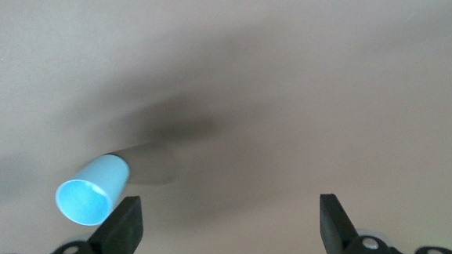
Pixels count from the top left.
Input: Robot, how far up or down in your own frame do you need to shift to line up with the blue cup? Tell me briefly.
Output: Jog 0.121 metres down.
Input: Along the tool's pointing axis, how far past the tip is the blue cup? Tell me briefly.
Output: Around 0.239 metres to go.
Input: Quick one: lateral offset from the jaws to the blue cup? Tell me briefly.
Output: 0.215 metres to the left.
